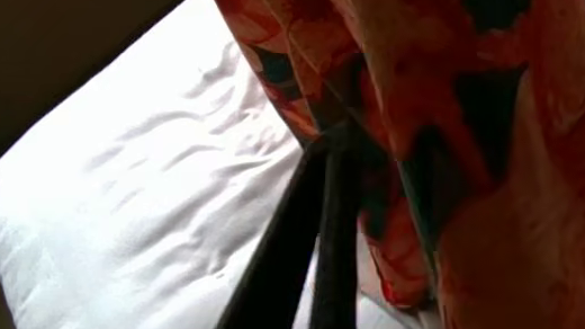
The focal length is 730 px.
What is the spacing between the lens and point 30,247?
862 mm

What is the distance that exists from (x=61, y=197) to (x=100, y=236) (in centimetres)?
8.8

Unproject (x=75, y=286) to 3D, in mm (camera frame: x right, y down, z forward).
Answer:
(-218, 127, 802)

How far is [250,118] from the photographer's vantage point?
2.630 feet

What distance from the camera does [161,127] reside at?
2.794ft

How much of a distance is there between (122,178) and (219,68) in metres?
0.162

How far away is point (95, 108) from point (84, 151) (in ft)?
0.195

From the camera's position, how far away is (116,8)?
177.5 cm

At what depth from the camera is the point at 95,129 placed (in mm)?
904

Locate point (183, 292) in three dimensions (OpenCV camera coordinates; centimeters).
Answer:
(-10.1, 12.5, 73.6)

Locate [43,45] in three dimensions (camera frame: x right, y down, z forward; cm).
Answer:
(-52.9, -25.8, 171.1)

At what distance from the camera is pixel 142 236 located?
2.600 feet

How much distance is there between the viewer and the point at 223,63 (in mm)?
851

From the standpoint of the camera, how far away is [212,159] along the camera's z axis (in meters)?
0.798

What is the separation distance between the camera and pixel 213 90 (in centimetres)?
84.1
